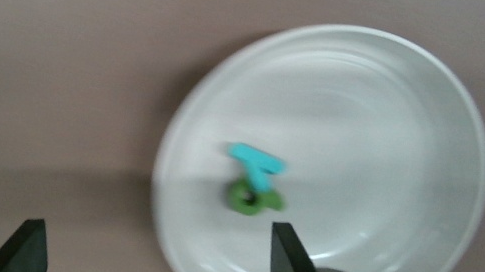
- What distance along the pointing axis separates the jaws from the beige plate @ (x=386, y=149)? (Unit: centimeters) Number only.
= 8.2
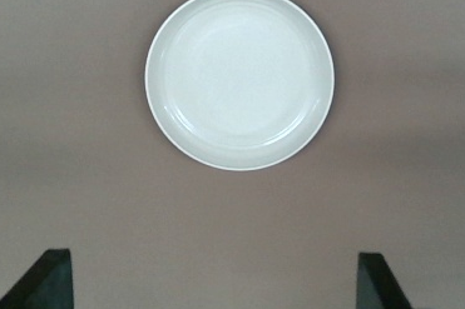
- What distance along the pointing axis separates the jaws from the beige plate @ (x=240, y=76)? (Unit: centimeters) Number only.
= 37.1
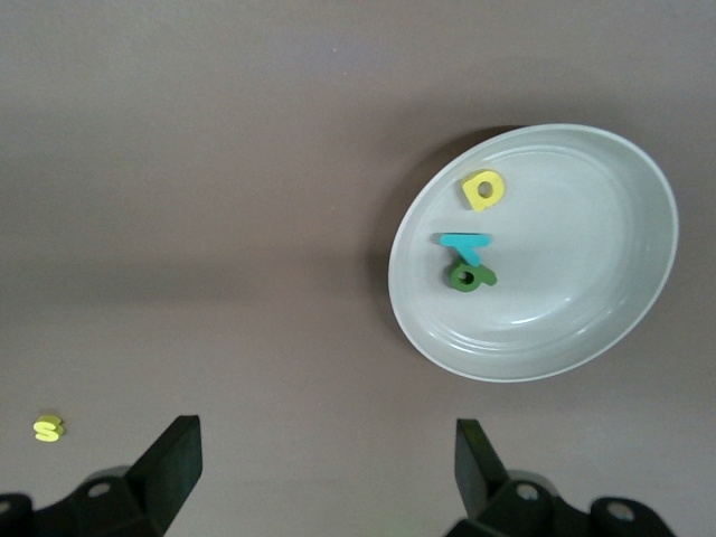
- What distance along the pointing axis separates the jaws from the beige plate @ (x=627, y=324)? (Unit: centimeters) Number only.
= 16.0
